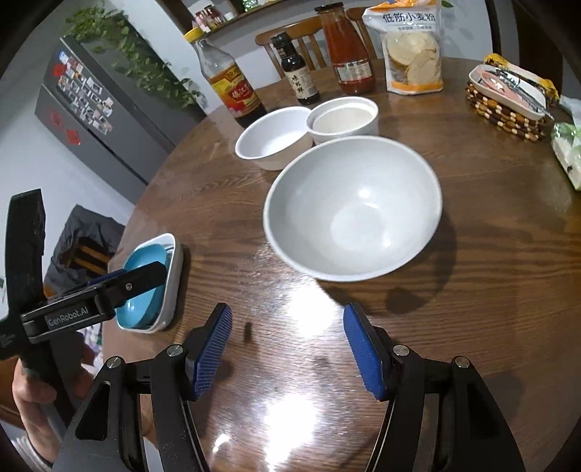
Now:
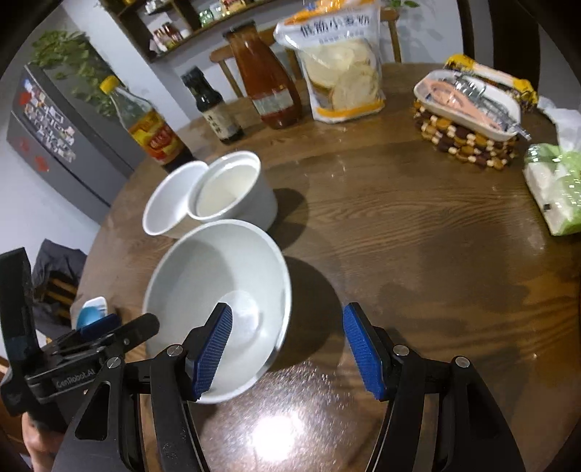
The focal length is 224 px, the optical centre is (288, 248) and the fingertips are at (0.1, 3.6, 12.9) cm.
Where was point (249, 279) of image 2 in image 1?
[377, 189]
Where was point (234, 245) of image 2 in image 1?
[365, 158]
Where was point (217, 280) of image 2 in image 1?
[340, 191]
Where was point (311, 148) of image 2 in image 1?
[388, 111]
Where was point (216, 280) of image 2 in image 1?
[339, 191]
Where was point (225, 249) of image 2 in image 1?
[355, 162]
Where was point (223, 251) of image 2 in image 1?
[352, 163]
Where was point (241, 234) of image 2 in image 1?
[374, 148]
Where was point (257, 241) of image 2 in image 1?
[393, 153]
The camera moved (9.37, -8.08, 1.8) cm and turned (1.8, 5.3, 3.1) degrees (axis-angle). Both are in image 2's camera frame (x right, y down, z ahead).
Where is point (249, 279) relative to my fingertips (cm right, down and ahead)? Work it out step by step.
Same point in image 1: (377, 189)
Lens distortion: small
With the camera's turn undone = (377, 189) rotated by (-1.8, -5.3, -3.1) degrees = (350, 194)
Shift in x = 350 - 249 = 101 px
Pixels from centre = 350 - 288 = 62 px
Depth = (focal length × move right - pixels from centre × move ahead) / shift = (224 × 9.37 - 62 × 1.8) / 101 = (2098.88 - 111.6) / 101 = 1987.28 / 101 = 19.7 cm
Right of the camera = (x - centre x) × depth / focal length = (249 - 288) × 19.7 / 224 = -3.4 cm
Down from the camera = (y - centre y) × depth / focal length = (279 - 248) × 19.7 / 224 = 2.7 cm
From the fingertips = (right, down, depth) - fingertips = (-3.4, 2.7, 19.7) - (0.1, 3.6, 12.9) = (-3.5, -0.9, 6.8) cm
Between the fingers? no
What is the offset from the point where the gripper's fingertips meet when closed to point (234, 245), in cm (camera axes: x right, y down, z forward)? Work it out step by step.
Same point in image 1: (365, 158)
Lens distortion: too large to triangulate
Depth ≈ 18.7 cm
Right of the camera = (x - centre x) × depth / focal length = (234 - 288) × 18.7 / 224 = -4.5 cm
Down from the camera = (y - centre y) × depth / focal length = (245 - 248) × 18.7 / 224 = -0.3 cm
From the fingertips = (right, down, depth) - fingertips = (-4.5, -0.3, 18.7) - (0.1, 3.6, 12.9) = (-4.6, -3.9, 5.8) cm
Between the fingers? no
